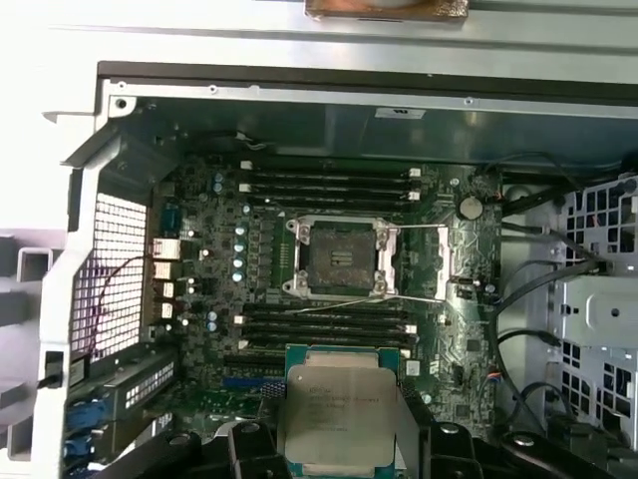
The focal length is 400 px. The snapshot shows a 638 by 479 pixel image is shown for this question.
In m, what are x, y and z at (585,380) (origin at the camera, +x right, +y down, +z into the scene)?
(0.223, 0.113, 0.324)

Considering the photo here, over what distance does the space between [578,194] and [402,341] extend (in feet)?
0.668

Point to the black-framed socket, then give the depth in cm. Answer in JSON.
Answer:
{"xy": [340, 261], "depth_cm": 35.5}

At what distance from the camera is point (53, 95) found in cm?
21.4

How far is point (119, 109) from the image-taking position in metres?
0.214

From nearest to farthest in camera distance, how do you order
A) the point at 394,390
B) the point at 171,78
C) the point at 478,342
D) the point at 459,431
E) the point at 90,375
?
the point at 459,431 → the point at 394,390 → the point at 171,78 → the point at 90,375 → the point at 478,342

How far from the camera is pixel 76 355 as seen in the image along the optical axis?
22.0 cm

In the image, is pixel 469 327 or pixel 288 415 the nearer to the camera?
pixel 288 415

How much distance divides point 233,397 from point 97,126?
0.717 feet

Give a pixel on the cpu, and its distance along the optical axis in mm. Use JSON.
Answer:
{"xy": [340, 415], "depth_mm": 153}

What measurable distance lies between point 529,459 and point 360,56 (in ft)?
1.217

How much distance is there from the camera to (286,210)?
358 millimetres

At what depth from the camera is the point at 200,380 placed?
0.354 meters

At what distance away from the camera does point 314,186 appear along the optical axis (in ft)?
1.174

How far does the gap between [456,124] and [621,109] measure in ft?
0.282

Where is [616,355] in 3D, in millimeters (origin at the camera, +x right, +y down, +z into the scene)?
(222, 83, 290)

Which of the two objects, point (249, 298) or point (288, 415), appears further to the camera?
point (249, 298)

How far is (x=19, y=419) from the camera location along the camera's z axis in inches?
14.47

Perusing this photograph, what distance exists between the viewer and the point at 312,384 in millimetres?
154
